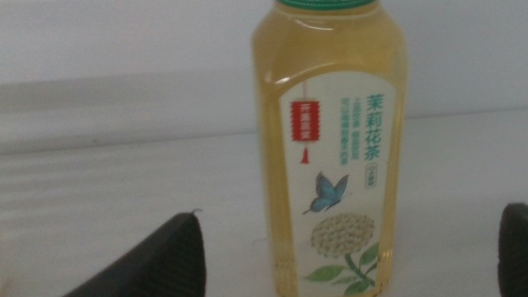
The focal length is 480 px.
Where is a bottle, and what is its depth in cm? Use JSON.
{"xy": [328, 38], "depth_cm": 17.0}
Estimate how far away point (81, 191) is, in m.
0.32
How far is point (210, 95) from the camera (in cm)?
36.4
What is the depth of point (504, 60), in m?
0.38
